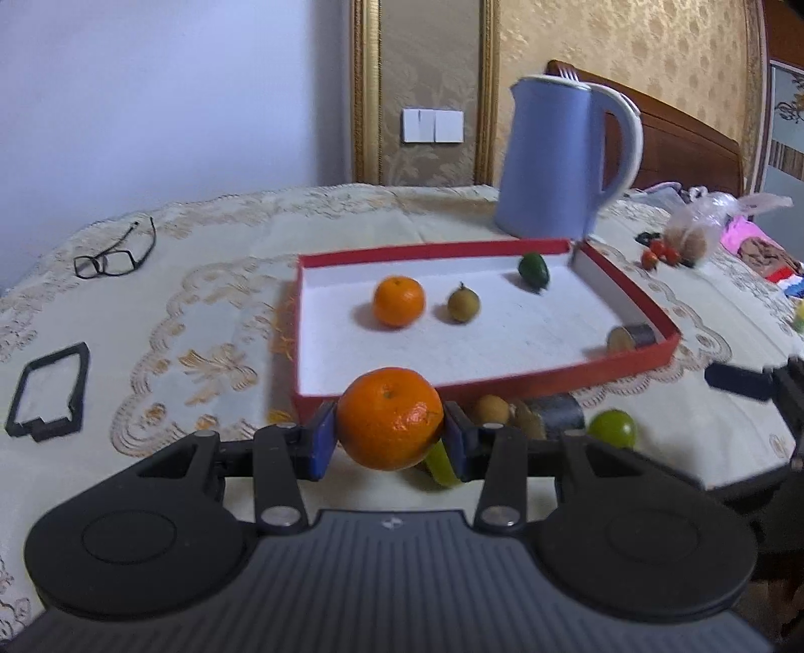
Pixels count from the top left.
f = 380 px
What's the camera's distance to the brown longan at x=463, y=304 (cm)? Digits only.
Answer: 31.1
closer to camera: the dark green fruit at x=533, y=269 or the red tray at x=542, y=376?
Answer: red tray
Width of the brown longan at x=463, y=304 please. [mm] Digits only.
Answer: 27
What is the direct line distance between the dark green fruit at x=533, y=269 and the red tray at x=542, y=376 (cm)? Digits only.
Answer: 16.6
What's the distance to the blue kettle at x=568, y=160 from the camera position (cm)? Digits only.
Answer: 41.7
